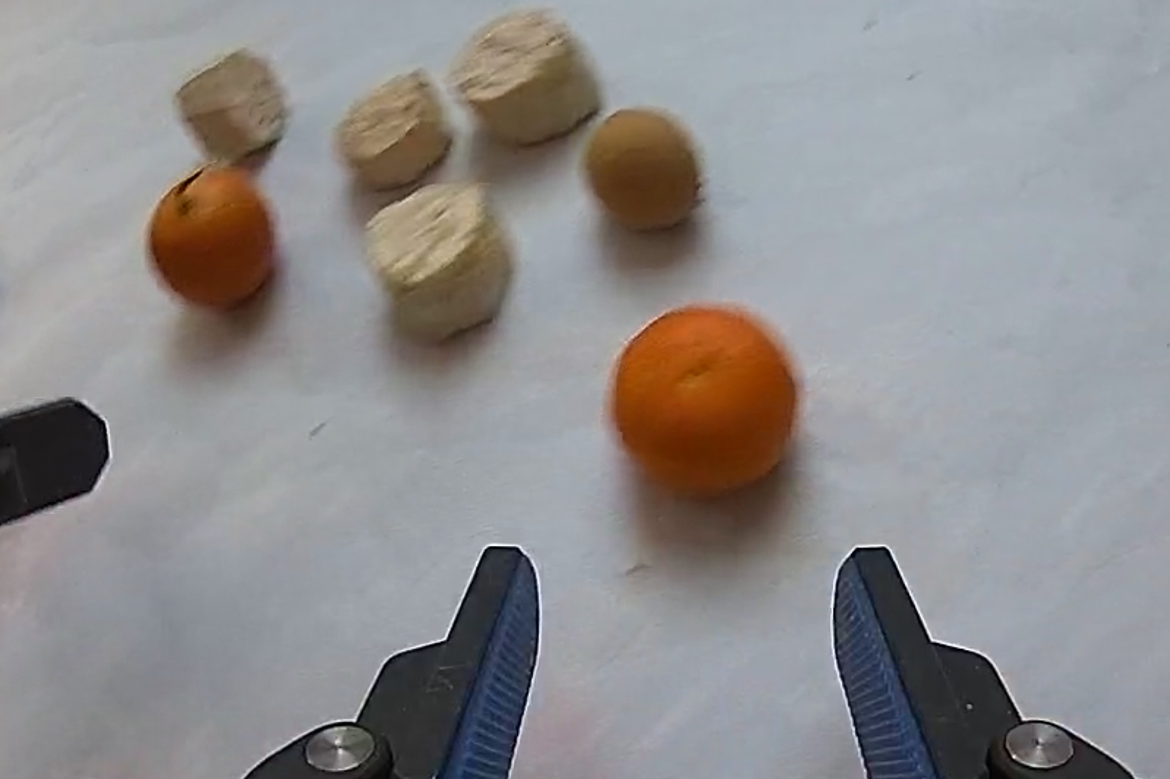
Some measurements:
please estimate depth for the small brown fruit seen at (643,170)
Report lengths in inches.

Its depth is about 6.9 inches.

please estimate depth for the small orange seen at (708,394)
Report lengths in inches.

Its depth is about 5.6 inches.

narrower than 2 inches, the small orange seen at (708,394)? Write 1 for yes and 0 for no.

1

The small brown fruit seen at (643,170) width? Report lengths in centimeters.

I'd say 2.3 centimeters.

